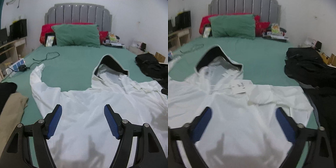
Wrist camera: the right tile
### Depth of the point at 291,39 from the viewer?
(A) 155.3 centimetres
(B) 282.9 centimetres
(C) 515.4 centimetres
A

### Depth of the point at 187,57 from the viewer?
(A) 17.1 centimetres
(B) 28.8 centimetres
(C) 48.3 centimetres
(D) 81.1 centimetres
C

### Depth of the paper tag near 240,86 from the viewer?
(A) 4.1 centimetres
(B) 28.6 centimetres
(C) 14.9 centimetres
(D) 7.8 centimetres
B

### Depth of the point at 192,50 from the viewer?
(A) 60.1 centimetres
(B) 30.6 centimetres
A

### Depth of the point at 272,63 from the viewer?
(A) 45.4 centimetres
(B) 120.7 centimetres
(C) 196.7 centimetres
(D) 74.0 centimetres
A

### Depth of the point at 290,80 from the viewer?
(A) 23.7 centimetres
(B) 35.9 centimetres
B

